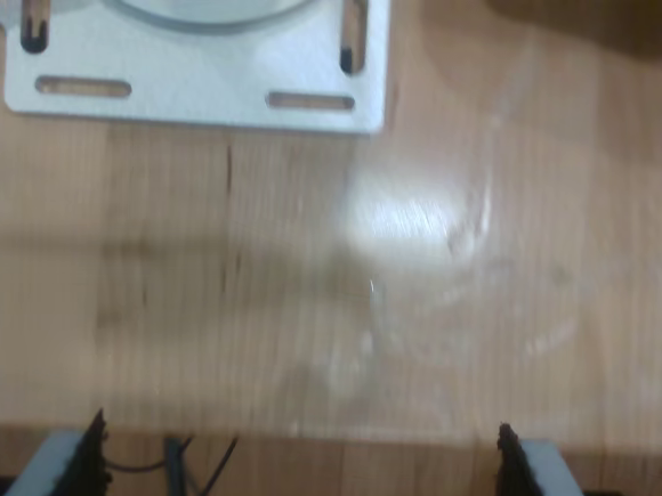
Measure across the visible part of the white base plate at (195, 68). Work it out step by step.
True span ≈ 12.7 cm
Opposite edges: (5, 67), (386, 67)
Apparent span = 386 - 5 = 381 px
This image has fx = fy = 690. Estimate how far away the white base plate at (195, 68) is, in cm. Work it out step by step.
Distance = focal length * true span / apparent span = 690 * 12.7 / 381 = 23.0 cm
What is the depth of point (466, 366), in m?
0.257
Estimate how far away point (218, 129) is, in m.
0.242
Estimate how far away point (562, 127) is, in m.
0.256
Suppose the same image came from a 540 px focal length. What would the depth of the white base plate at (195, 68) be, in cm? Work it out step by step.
Distance = focal length * true span / apparent span = 540 * 12.7 / 381 = 18.0 cm
